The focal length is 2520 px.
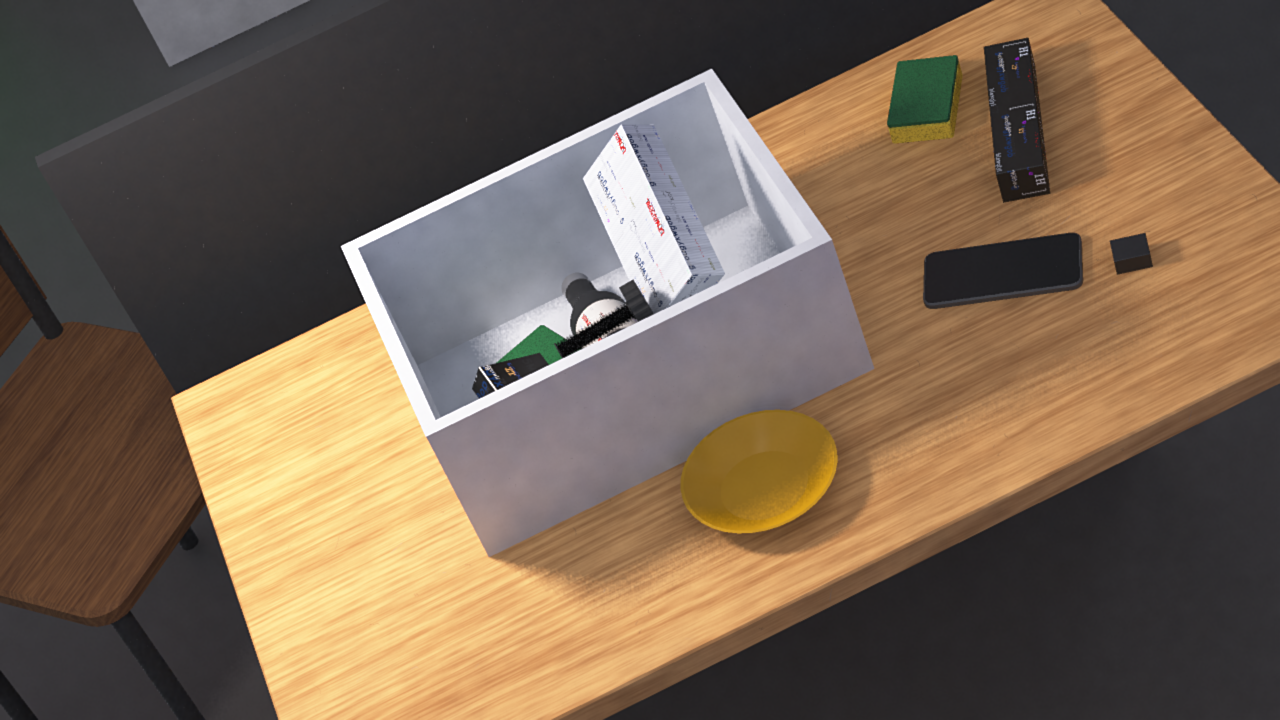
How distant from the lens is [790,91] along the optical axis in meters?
2.82

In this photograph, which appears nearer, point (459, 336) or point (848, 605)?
point (459, 336)

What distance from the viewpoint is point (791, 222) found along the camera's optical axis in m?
2.33

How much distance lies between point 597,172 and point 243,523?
0.49 meters

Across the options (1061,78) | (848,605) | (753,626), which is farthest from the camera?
(848,605)

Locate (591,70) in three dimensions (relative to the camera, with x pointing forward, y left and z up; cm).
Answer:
(271.1, 5.2, 31.1)

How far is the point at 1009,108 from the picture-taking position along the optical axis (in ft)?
8.19

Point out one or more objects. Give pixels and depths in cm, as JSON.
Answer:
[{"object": "box", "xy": [1016, 120], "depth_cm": 247.9}, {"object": "bolt", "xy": [610, 322], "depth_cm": 232.0}]

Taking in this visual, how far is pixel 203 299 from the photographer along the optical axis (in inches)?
106.97

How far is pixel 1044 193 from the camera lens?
2.45 meters

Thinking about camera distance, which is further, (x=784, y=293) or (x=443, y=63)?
(x=443, y=63)

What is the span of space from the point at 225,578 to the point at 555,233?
1382 mm

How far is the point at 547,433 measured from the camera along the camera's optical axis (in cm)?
226.5

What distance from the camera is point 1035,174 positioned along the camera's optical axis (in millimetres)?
2433

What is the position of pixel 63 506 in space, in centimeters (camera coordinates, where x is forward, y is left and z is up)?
(320.8, 73.4, -18.6)

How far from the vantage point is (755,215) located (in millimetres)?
2546

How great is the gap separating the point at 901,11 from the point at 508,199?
0.59 m

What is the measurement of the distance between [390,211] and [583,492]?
54.2 cm
